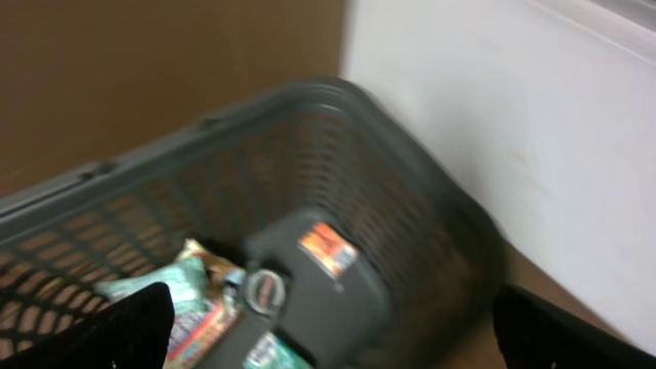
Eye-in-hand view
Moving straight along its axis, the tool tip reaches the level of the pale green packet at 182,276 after 24 centimetres.
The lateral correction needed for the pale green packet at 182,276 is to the left.
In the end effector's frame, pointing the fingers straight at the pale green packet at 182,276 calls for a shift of 18 centimetres left and 20 centimetres down.
